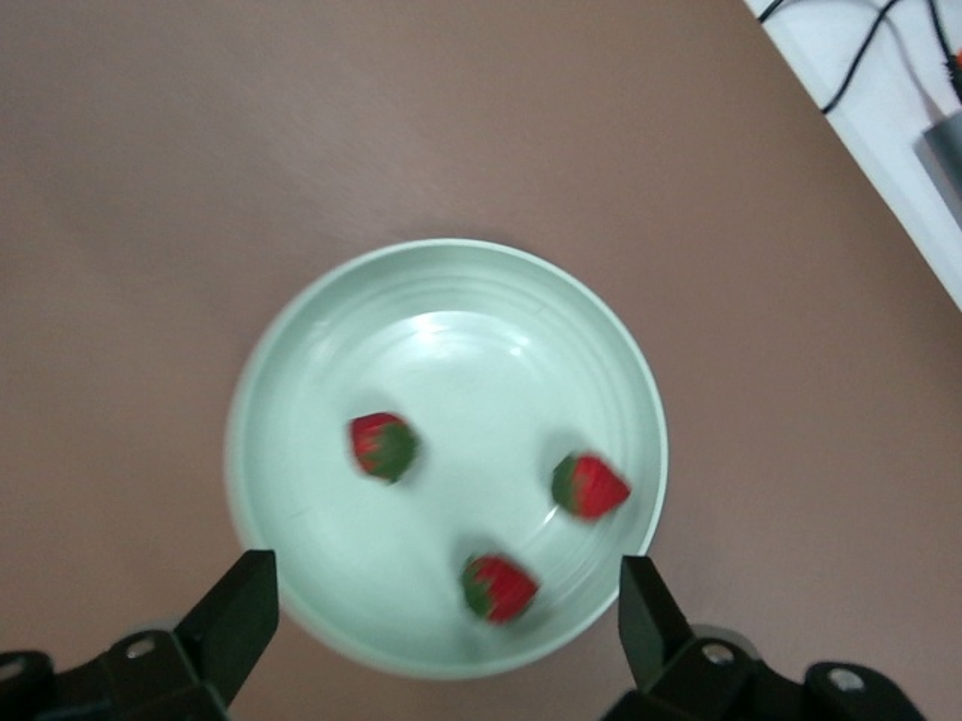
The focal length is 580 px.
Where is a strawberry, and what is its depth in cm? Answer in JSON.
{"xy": [586, 488], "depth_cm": 25.9}
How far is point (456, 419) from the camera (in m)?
0.286
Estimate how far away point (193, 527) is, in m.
0.289
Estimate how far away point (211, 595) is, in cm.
12.4
